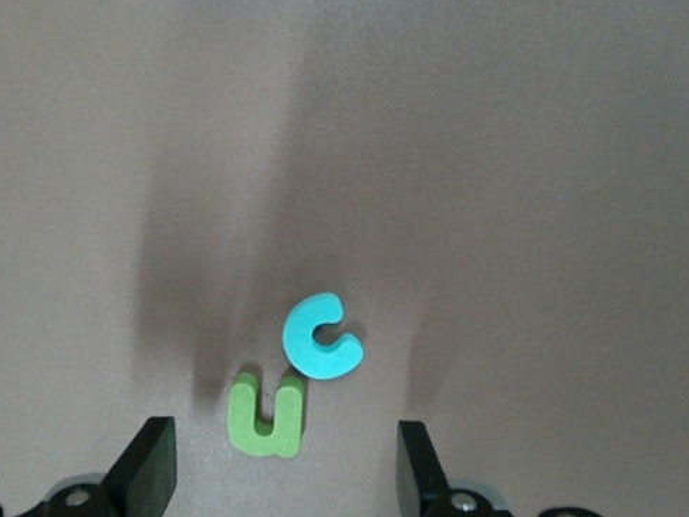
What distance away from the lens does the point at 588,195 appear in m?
0.17

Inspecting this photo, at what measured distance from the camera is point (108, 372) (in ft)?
0.58

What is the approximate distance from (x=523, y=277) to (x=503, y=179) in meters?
0.03

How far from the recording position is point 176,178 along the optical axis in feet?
0.55

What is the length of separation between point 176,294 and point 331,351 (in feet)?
0.17

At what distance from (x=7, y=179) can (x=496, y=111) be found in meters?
0.15

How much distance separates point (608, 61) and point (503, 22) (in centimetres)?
3.4

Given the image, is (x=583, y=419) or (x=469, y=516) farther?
(x=583, y=419)

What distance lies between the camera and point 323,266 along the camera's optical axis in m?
0.17

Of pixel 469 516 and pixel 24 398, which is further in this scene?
pixel 24 398

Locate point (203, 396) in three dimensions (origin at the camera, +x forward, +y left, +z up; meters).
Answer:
(0.178, 0.046, -0.045)

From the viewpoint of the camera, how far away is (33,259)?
171mm

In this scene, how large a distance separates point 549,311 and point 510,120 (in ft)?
0.20

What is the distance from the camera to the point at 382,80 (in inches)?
6.49

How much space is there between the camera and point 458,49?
0.16 metres

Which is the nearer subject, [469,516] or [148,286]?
[469,516]

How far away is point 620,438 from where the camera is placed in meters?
0.18

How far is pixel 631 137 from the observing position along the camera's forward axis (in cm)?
16.9

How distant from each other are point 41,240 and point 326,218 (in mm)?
91

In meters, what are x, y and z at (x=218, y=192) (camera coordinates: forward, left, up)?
(0.169, 0.039, 0.020)

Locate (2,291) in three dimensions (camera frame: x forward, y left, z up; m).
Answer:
(0.172, 0.111, -0.011)
